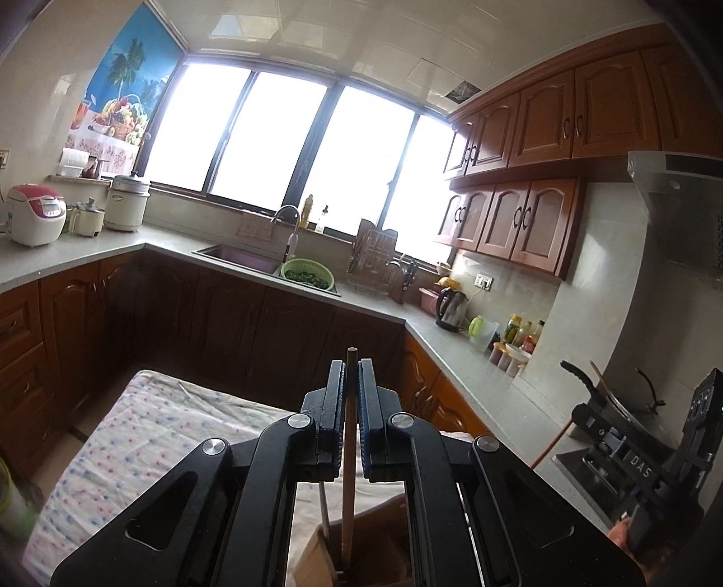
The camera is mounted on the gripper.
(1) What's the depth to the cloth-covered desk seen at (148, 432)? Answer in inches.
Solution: 12.7 in
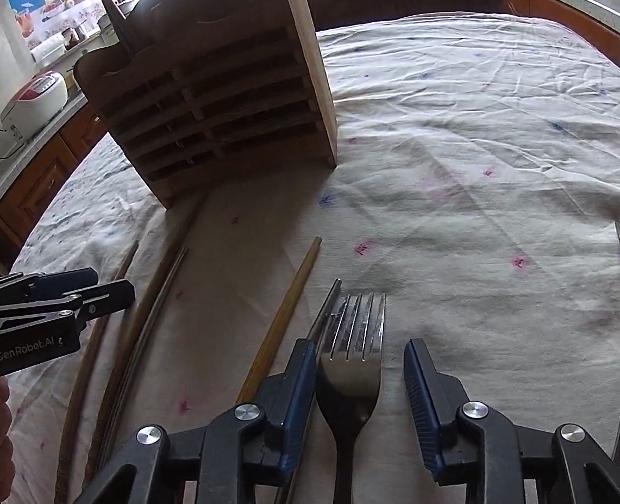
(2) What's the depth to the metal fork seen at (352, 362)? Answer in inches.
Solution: 4.6 in
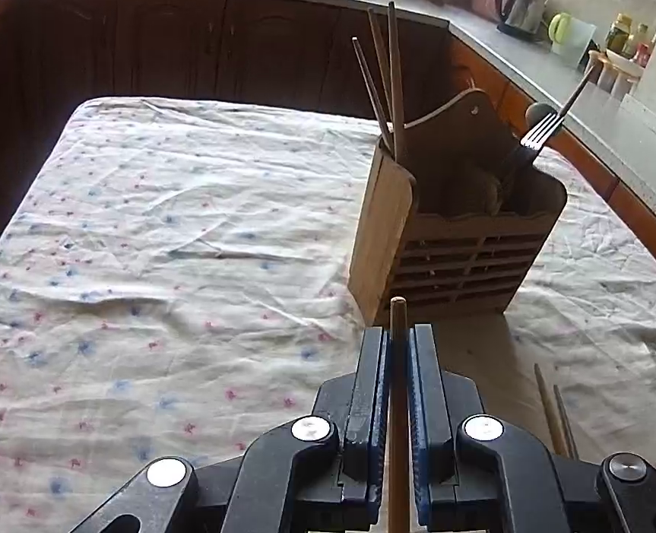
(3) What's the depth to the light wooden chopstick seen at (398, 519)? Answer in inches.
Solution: 4.4 in
